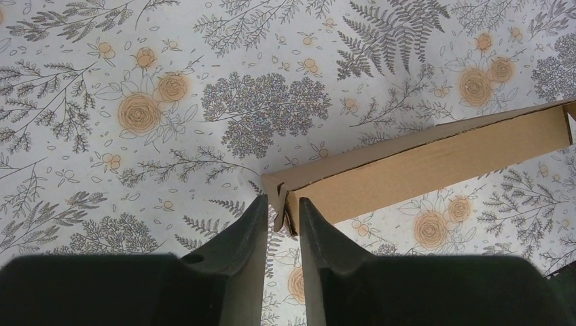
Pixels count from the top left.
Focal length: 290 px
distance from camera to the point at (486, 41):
13 inches
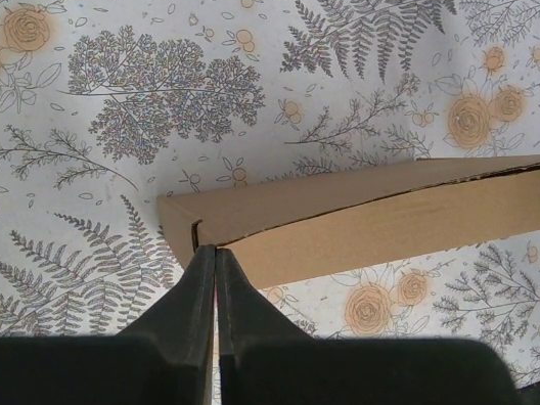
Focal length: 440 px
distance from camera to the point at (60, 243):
11 inches
